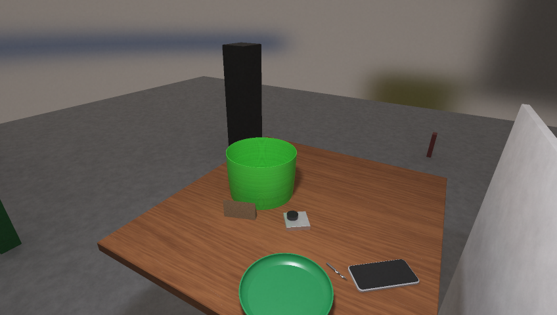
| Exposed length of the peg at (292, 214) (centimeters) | 1cm |
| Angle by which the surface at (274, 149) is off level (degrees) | 89° |
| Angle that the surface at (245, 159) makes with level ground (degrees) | 88° |
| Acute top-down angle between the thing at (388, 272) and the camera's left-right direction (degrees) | 10° |
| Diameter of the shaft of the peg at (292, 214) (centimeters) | 3cm |
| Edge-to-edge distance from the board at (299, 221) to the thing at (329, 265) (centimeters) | 13cm |
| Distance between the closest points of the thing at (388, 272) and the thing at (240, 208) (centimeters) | 29cm |
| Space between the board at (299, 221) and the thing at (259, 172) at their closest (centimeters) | 5cm |
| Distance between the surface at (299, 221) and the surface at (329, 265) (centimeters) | 16cm |
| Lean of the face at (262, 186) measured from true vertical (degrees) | 2° |
